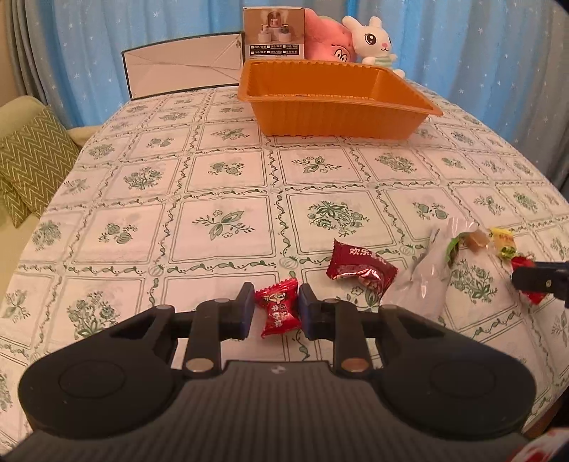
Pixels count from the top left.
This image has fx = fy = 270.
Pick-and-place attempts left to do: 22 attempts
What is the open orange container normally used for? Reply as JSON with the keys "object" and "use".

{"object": "open orange container", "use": "holding or storing items"}

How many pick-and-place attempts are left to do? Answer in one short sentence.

There are 22 attempts left to do.

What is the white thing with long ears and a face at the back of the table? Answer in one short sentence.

It is a plush bunny toy.

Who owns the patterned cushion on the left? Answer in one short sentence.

I can't tell from the photo who owns the cushion.

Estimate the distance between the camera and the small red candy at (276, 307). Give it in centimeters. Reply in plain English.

Maybe 14.5 cm.

